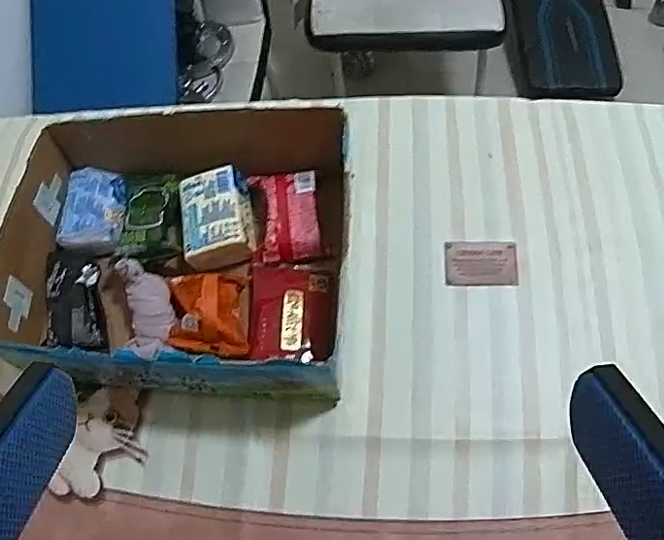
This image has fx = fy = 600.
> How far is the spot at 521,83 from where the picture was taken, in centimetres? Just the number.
154.2
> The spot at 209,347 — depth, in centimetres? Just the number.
52.9
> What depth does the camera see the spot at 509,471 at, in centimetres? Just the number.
48.5
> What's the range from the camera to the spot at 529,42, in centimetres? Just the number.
147.1
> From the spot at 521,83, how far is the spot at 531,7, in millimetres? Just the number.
222
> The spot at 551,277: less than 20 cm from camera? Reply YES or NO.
NO
